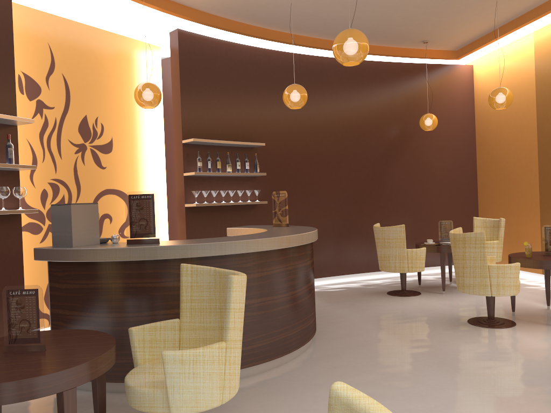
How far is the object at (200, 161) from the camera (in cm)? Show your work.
Edges: (199, 151), (198, 172)
True size ≈ 29.2 cm
Size in the image = √((199 − 198)² + (172 − 151)²) = 21 px
Focal length ≈ 480 px
Depth = focal length × true size ÷ size in the image = 480 × 29.2 ÷ 21 = 667.4 cm
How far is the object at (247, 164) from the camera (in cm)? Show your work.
Edges: (246, 153), (246, 173)
True size ≈ 28.8 cm
Size in the image = 173 − 153 = 20 px
Depth = focal length × true size ÷ size in the image = 480 × 28.8 ÷ 20 = 691.2 cm
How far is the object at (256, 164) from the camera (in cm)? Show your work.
Edges: (256, 153), (256, 172)
True size ≈ 29.0 cm
Size in the image = 172 − 153 = 19 px
Depth = focal length × true size ÷ size in the image = 480 × 29.0 ÷ 19 = 732.6 cm
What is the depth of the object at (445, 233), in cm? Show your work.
Edges: (445, 220), (446, 242)
True size ≈ 33.2 cm
Size in the image = √((446 − 445)² + (242 − 220)²) = 22 px
Depth = focal length × true size ÷ size in the image = 480 × 33.2 ÷ 22 = 724.4 cm
